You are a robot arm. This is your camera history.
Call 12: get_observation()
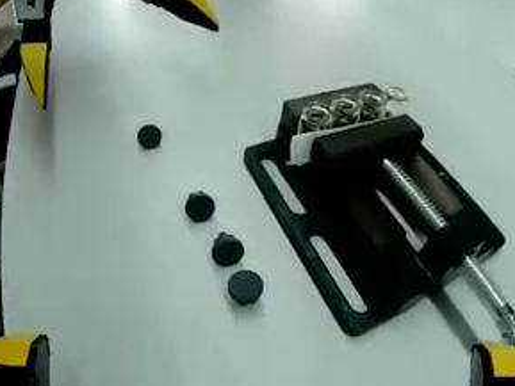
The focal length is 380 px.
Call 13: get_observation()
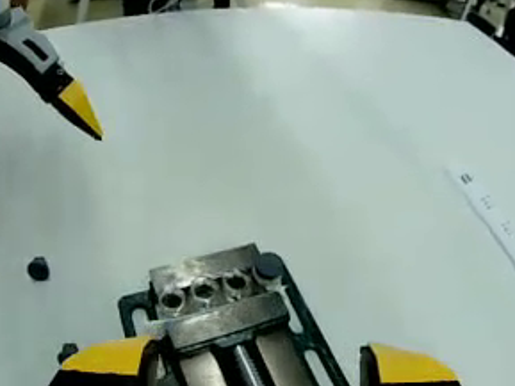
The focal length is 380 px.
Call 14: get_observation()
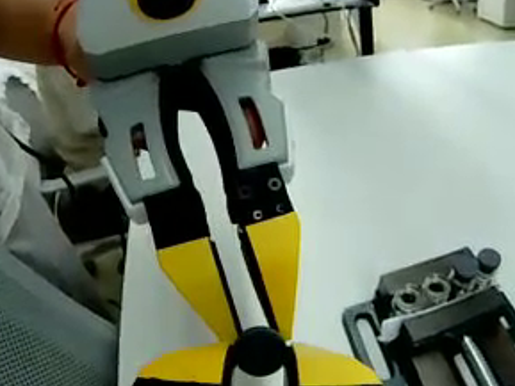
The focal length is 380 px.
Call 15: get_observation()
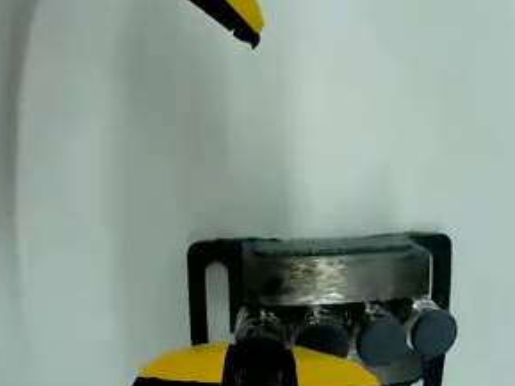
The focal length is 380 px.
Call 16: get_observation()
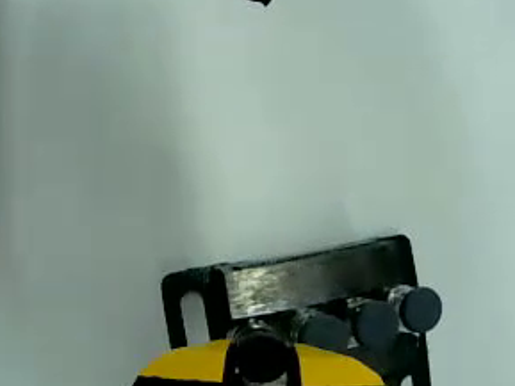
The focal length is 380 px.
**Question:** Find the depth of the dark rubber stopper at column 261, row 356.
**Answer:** Estimated at 11.0 centimetres.

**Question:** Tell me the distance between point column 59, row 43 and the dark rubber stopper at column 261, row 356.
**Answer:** My estimate is 21.5 centimetres.

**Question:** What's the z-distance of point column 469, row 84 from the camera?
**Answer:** Depth: 24.7 centimetres.

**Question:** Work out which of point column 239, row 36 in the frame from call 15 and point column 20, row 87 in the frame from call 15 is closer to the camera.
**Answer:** The closer one is point column 239, row 36 in the frame from call 15.

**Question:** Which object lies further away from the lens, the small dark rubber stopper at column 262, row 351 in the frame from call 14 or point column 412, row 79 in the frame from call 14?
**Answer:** point column 412, row 79 in the frame from call 14

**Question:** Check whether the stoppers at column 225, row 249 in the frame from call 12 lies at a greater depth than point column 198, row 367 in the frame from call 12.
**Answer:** yes

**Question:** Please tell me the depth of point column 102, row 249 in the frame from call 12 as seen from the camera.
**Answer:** It's roughly 21.8 centimetres from the lens.

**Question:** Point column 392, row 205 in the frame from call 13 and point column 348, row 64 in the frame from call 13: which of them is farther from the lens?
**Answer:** Point column 348, row 64 in the frame from call 13 is farther.

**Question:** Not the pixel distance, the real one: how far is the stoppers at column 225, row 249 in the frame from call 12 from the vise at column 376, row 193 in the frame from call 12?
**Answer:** Roughly 10.3 centimetres.

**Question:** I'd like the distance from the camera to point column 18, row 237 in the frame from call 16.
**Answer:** It's 17.7 centimetres away.

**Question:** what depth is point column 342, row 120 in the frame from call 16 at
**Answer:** Approximately 22.2 centimetres.

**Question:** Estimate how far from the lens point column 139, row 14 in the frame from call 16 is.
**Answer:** The depth is 21.6 centimetres.

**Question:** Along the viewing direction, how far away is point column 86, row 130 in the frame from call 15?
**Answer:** About 19.5 centimetres from the camera.

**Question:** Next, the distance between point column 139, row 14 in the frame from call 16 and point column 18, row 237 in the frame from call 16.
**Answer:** It's about 15.6 centimetres.

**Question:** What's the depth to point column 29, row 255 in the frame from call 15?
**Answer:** Around 19.5 centimetres.

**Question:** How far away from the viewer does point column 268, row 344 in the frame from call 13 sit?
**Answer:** I'd say 24.0 centimetres.

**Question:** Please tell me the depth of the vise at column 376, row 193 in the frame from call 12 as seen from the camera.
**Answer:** Depth: 23.5 centimetres.

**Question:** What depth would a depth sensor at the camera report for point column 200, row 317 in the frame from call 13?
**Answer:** I'd estimate 23.0 centimetres.

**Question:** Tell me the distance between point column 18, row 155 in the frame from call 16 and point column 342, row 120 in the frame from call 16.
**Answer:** About 19.5 centimetres, straight-line.

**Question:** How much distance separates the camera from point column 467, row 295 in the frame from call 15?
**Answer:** 18.7 centimetres or so.

